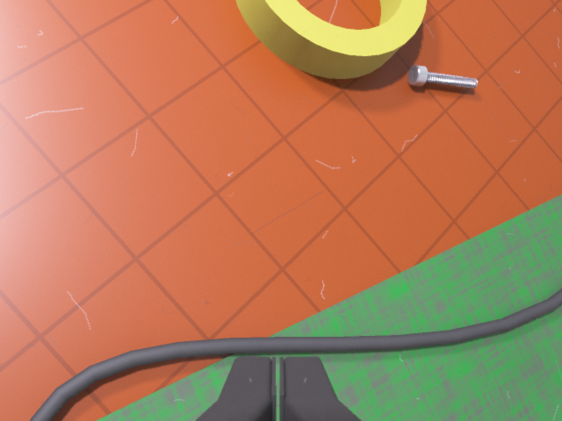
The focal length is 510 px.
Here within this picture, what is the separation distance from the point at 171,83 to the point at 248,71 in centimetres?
4.0

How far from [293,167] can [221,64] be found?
0.206 feet

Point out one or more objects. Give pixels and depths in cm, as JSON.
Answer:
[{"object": "bolt", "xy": [423, 77], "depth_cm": 28.5}]

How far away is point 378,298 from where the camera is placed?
0.251m

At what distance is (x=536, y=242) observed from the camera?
0.969 ft

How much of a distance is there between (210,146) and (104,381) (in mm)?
112

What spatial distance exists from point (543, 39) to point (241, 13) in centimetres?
21.1

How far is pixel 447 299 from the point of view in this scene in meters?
0.265

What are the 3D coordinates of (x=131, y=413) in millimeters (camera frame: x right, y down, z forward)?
(-59, 80, 201)

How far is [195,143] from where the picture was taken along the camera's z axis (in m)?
0.240

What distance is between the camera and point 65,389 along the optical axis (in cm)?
18.9

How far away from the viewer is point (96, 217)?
0.709 ft

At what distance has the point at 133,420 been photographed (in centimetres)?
20.1

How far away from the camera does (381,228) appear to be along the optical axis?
0.864 ft

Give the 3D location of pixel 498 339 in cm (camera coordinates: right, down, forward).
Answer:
(11.4, 6.8, 26.9)

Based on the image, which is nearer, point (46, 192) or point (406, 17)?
point (46, 192)
